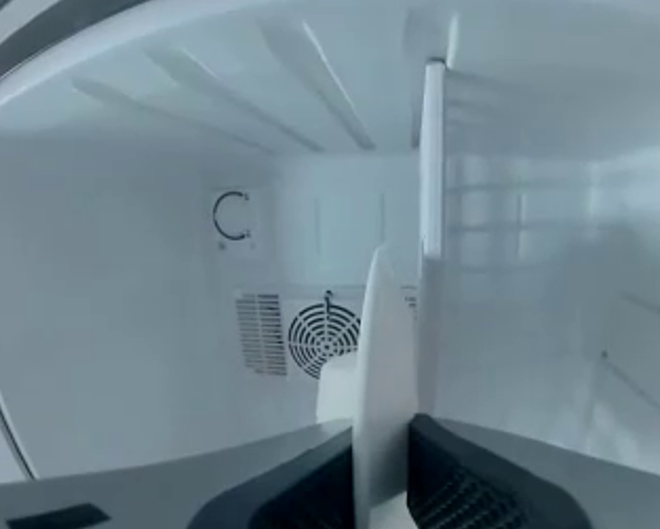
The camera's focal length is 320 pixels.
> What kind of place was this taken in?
It looks like the inside of an empty, pale fridge-like compartment.
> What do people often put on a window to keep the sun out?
Curtains or blinds
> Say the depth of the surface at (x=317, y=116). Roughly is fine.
16 cm
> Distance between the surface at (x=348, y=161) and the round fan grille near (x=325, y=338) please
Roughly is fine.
16 cm
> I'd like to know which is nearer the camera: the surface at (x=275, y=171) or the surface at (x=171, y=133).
the surface at (x=171, y=133)
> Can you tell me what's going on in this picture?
A gripper with dark, textured fingertips holds a thin white object seen edge-on inside a pale, fridge-like compartment with a round fan grille and a slatted vent on the back wall.
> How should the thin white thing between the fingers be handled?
Grip it firmly but gently, and keep it from knocking against the walls.
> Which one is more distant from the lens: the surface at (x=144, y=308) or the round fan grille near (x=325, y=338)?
the round fan grille near (x=325, y=338)
